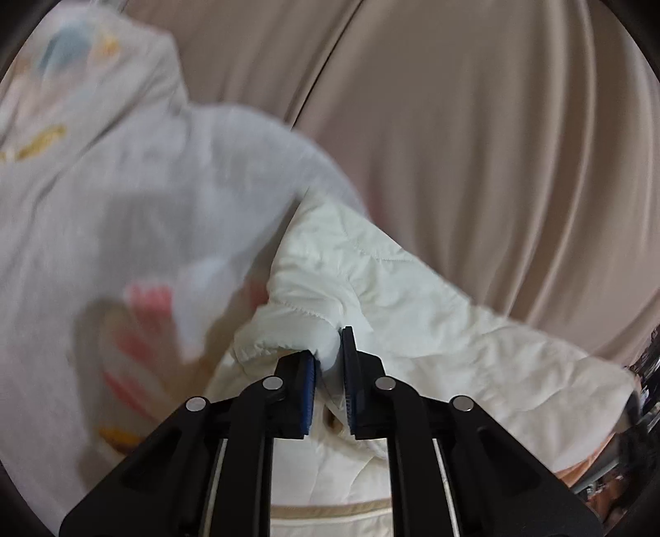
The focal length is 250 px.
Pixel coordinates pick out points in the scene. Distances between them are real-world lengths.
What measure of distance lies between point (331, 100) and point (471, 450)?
1.227ft

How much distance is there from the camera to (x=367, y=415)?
0.07 metres

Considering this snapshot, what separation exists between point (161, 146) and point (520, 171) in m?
0.44

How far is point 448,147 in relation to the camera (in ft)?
0.93

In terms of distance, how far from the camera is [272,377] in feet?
0.26

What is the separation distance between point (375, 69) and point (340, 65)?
47 mm

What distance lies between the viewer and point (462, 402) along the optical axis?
65mm

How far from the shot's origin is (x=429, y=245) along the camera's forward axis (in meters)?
0.38

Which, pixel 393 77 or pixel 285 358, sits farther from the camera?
pixel 393 77

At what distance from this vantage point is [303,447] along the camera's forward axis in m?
0.15

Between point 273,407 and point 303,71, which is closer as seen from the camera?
point 273,407

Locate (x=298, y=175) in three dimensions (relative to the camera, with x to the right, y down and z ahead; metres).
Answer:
(-0.033, -0.109, 0.272)

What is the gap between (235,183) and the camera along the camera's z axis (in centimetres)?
22.6

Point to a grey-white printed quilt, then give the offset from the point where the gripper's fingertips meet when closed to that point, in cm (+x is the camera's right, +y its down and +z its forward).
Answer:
(124, 186), offset (-17.6, -10.8, 2.8)

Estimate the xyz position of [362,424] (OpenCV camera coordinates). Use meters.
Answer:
(0.010, 0.045, 0.065)

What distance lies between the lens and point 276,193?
0.814ft

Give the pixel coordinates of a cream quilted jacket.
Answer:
[413,298]

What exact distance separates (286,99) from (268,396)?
0.37 meters
